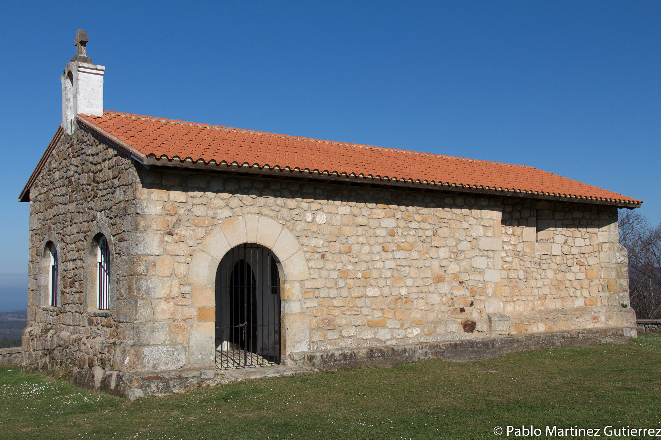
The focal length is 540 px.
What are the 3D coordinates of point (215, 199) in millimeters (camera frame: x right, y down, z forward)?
(-1667, -303, 7863)

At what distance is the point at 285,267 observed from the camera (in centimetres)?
830

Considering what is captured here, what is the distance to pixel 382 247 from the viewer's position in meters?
9.23

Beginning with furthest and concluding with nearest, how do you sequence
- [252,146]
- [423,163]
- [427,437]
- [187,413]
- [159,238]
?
[423,163] → [252,146] → [159,238] → [187,413] → [427,437]

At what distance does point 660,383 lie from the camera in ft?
24.7

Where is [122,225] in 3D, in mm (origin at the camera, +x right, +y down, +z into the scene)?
(-2901, 72, 7602)

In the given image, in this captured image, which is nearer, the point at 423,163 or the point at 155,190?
the point at 155,190

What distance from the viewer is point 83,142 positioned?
30.3ft

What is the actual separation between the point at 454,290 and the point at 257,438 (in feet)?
18.5

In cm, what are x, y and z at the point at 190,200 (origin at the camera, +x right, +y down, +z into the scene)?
(-198, -28, 767)

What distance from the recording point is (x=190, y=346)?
750cm

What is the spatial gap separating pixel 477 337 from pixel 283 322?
3837 millimetres

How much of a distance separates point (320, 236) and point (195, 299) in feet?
7.23

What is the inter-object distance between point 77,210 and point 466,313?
709 centimetres

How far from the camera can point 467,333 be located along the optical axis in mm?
9914

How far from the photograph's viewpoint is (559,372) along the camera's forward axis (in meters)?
8.48

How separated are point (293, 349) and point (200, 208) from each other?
8.38 ft

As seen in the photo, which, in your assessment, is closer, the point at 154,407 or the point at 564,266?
the point at 154,407

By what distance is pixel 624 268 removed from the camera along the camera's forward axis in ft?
40.0

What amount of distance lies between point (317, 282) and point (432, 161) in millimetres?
4314

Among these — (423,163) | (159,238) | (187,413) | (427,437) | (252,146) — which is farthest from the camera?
(423,163)

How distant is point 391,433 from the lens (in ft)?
17.3

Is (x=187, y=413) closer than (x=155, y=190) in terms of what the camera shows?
Yes
